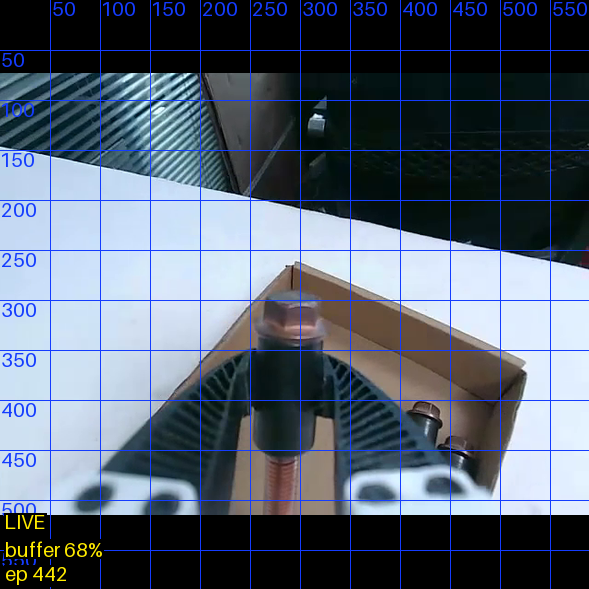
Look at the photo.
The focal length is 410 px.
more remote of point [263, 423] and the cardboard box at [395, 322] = The cardboard box at [395, 322]
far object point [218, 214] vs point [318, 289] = Point [218, 214]
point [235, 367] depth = 121 millimeters
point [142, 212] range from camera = 418 millimeters
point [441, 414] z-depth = 272 millimeters
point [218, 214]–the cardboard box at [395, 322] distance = 222 millimeters
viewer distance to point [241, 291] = 349 millimeters
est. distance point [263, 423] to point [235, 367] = 21 millimeters
